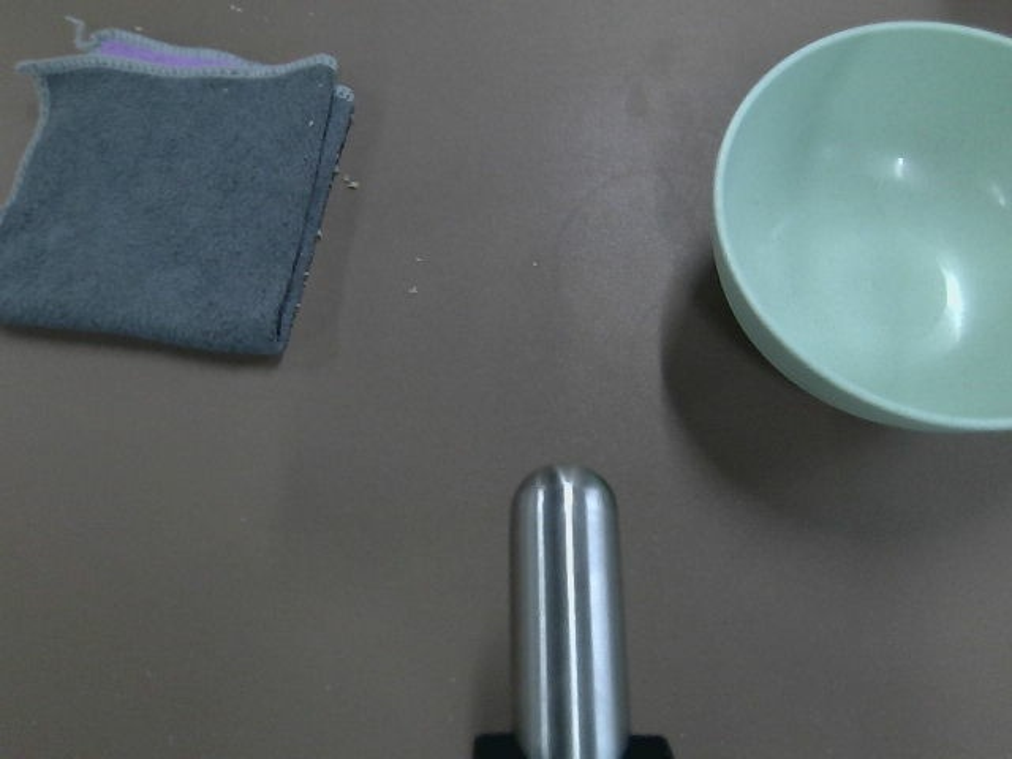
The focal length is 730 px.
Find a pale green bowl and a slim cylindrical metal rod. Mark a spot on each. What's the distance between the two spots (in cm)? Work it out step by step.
Pale green bowl: at (862, 185), depth ≈ 27.5 cm
Slim cylindrical metal rod: at (571, 704), depth ≈ 11.9 cm
Difference in the image plane ≈ 17.6 cm
Depth difference = 27.5 − 11.9 = 15.6 cm
Total distance = √(difference in the image plane² + depth difference²) = √(17.6² + 15.6²) = 23.5 cm
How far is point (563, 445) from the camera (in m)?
0.265
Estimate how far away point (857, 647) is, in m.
0.240
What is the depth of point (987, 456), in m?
0.257
